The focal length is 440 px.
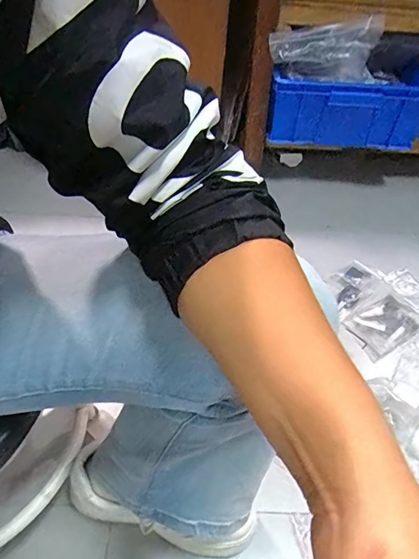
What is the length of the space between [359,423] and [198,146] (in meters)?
0.16

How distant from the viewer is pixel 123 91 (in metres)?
0.20

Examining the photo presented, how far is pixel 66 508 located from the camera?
1.930ft

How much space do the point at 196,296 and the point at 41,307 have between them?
0.528 feet

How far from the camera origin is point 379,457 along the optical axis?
0.529 ft

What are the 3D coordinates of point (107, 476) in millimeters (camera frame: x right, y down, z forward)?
(-114, 219, 485)

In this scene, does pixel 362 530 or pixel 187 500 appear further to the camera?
pixel 187 500

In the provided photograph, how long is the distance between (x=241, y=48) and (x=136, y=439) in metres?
0.84

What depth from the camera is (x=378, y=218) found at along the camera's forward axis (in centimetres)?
118.9

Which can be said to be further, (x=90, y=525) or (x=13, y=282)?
(x=90, y=525)

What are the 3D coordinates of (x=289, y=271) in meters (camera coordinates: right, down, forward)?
(0.042, -0.004, 0.228)

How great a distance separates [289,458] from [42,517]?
1.727ft

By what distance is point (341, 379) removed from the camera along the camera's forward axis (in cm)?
18.5

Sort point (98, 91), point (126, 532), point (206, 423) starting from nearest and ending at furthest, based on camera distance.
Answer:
point (98, 91)
point (206, 423)
point (126, 532)

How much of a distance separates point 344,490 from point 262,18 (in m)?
0.92

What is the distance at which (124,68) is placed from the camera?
0.20 metres

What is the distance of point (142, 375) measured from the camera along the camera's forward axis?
308mm

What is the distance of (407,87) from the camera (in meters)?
0.89

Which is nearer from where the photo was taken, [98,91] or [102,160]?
[98,91]

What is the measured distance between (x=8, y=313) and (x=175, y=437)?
17.0 centimetres

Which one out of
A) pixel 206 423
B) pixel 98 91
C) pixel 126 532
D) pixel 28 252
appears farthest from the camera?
pixel 126 532

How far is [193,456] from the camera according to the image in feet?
1.27

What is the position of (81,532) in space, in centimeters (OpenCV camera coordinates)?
(-16.7, 33.1, 56.9)
